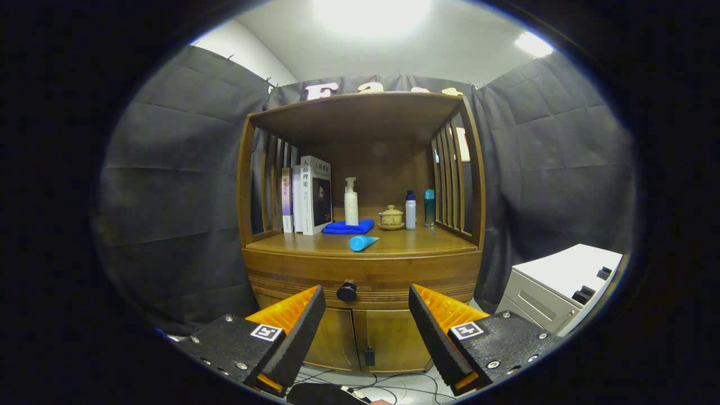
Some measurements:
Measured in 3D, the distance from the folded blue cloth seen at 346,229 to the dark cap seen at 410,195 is 23 cm.
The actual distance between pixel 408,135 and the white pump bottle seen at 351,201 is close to 33 cm.
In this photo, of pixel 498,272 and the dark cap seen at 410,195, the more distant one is pixel 498,272.
